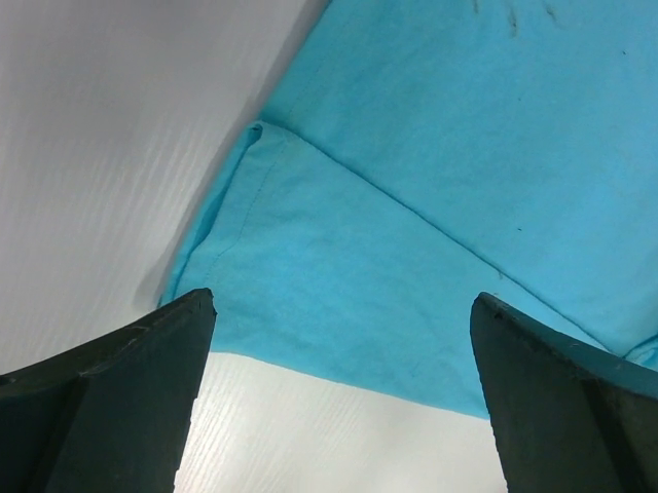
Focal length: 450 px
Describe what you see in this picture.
A piece of blue fabric with a stitched hem lies on a pale surface, with the dark fingers of my gripper at the lower left and right.

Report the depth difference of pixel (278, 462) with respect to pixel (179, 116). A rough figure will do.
Pixel (278, 462) is farther by 5 inches.

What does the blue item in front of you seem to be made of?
Woven or knitted fabric

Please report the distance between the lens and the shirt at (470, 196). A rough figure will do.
Estimated at 10 inches.

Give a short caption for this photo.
A gripper hovers over blue fabric on a light surface.

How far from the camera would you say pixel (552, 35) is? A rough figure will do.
It's 9 inches away.

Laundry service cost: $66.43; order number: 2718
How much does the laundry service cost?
$66.43

